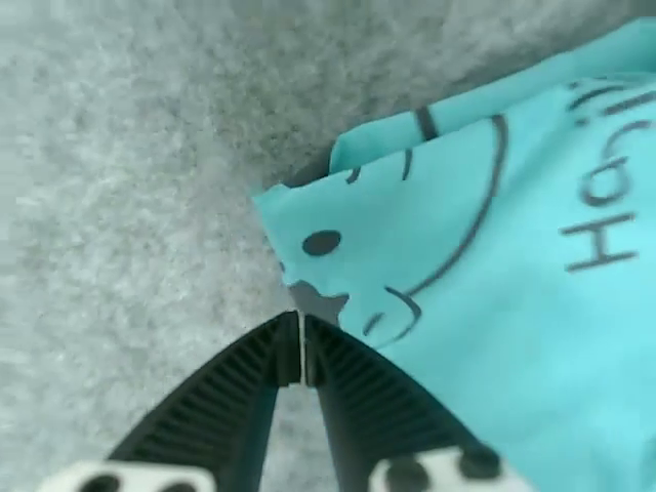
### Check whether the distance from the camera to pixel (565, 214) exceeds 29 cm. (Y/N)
N

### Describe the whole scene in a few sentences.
A piece of turquoise material with dark printed lines and lettering lies on a speckled gray surface. The dark, ridged jaws of a gripper reach in from the bottom edge, with their tips close to the edge of the material. The view is slightly blurry.

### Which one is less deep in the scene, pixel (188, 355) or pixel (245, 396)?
pixel (245, 396)

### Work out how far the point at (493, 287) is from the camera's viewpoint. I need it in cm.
13.6 cm

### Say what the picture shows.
The picture shows a gripper's jaws beside a crumpled turquoise sheet of material with dark printing, on a mottled gray surface.

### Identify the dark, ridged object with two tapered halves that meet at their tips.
It is a gripper with two jaws.

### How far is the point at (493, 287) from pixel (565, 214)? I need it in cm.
2.8 cm

